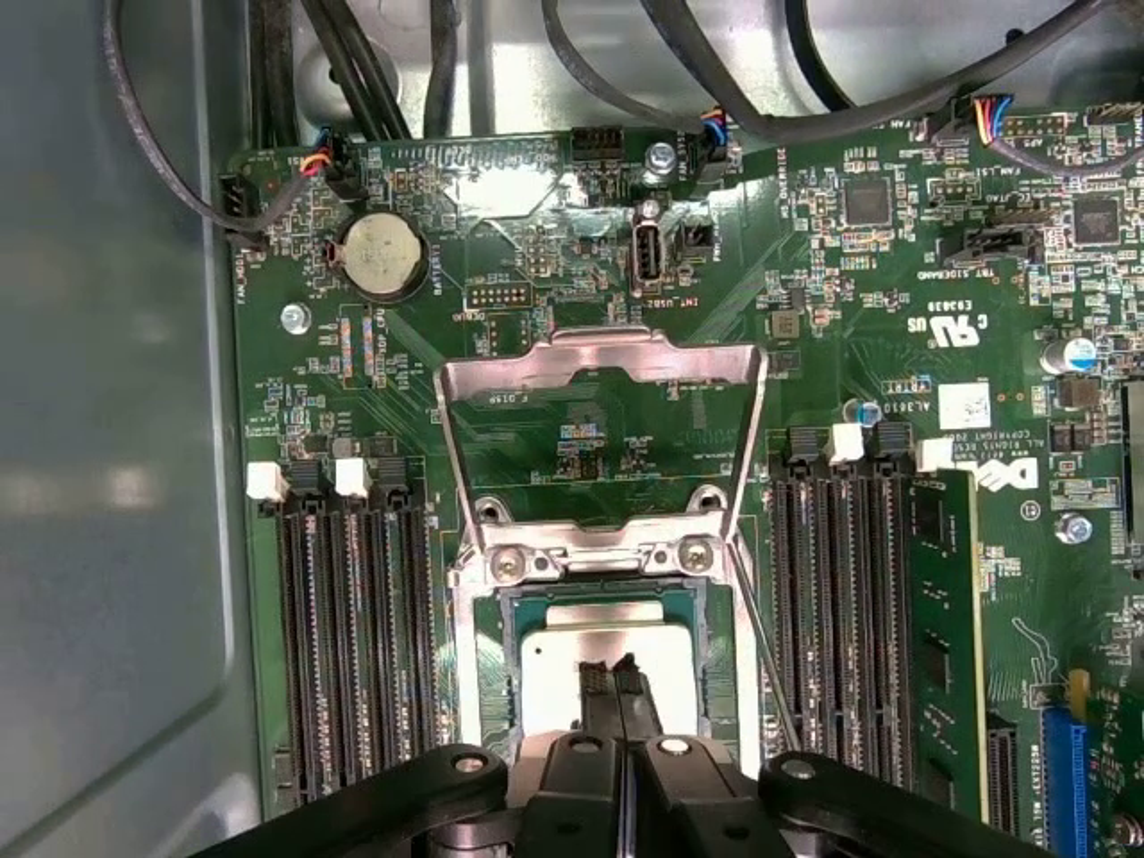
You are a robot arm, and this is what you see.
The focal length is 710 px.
The chip at column 864, row 195 — how wide is it in reality? Answer in m.
~0.011 metres.
